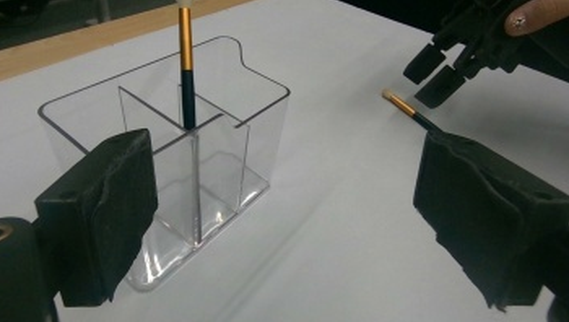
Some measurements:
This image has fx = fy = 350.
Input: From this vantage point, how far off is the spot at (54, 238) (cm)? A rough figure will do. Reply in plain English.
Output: From where the picture was taken, the spot at (54, 238) is about 7 cm away.
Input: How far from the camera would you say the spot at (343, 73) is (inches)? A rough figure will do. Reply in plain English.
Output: The depth of the spot at (343, 73) is 17 in.
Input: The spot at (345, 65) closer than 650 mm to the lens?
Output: yep
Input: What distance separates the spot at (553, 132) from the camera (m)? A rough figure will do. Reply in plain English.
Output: The camera is separated from the spot at (553, 132) by 0.41 m.
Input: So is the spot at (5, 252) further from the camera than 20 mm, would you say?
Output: yep
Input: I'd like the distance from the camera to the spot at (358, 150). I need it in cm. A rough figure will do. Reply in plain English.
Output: In camera coordinates, the spot at (358, 150) has a depth of 33 cm.
